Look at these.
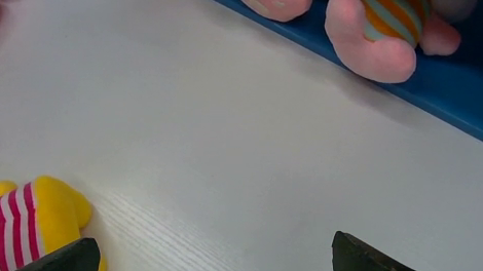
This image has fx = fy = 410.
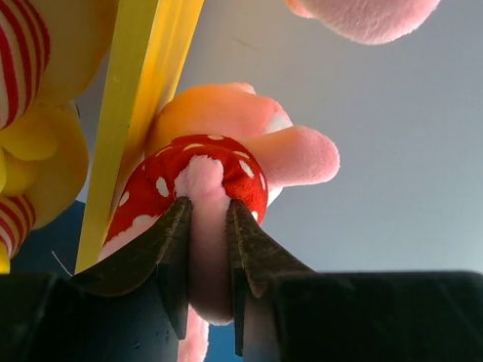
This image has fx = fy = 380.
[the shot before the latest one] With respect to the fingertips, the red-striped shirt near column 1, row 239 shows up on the left side of the frame.
